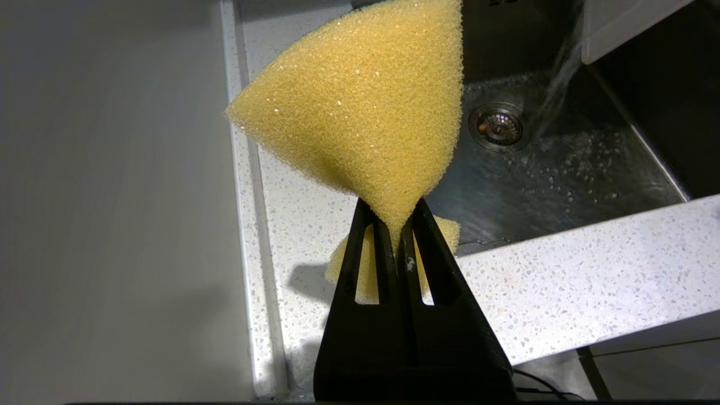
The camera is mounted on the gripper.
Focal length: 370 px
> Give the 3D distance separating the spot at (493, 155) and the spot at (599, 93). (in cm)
26.1 centimeters
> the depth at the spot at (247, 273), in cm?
29.4 centimeters
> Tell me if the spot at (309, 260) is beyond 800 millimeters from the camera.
no
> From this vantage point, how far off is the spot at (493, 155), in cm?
65.7 centimeters
